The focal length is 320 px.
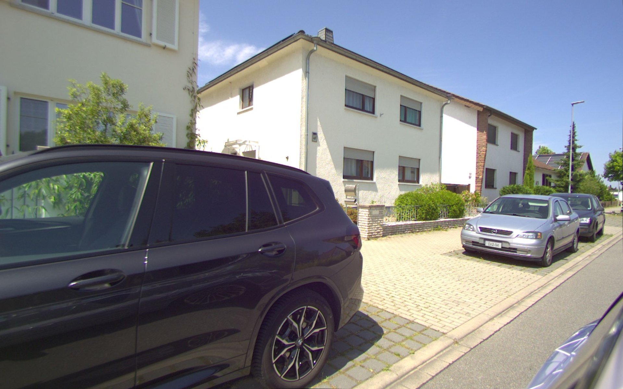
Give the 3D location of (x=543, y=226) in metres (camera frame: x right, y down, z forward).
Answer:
(4.84, 0.71, 6.60)

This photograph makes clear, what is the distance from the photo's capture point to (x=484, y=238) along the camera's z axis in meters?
6.99

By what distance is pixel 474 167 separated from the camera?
20.6m

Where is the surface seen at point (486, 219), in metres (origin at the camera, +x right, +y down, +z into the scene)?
(4.02, 0.63, 7.23)

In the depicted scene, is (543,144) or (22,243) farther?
(543,144)

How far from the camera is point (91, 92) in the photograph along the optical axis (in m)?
5.21

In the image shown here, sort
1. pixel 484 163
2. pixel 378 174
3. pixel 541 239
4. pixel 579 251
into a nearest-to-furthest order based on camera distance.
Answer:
1. pixel 541 239
2. pixel 579 251
3. pixel 378 174
4. pixel 484 163

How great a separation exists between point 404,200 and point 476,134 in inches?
485

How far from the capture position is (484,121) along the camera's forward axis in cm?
2027

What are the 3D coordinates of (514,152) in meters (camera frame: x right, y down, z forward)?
(15.74, -2.84, 24.54)

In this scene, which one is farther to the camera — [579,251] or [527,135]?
[527,135]

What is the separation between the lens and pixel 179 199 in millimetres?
2083

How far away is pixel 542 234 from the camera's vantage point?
6.46 meters

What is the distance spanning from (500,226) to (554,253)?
125cm

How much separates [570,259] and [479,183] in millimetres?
14273

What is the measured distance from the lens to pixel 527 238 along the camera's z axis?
21.3ft

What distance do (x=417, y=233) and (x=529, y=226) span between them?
4013 mm

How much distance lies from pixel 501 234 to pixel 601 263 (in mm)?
2466

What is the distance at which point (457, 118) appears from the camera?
21.5 metres

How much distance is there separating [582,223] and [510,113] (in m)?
16.5

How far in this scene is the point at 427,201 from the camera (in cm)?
1113

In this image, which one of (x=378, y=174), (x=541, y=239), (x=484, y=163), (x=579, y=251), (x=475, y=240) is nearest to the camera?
(x=541, y=239)

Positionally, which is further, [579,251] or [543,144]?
[543,144]
